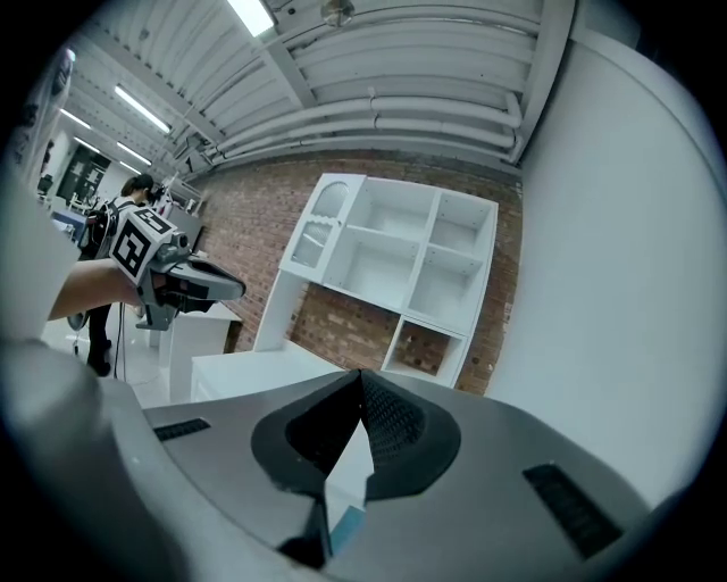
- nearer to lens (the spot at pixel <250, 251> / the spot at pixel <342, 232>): The spot at pixel <342, 232>.
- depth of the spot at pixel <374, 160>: 125.8 cm.
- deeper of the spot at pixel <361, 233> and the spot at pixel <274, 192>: The spot at pixel <274, 192>.
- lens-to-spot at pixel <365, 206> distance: 98.4 cm.
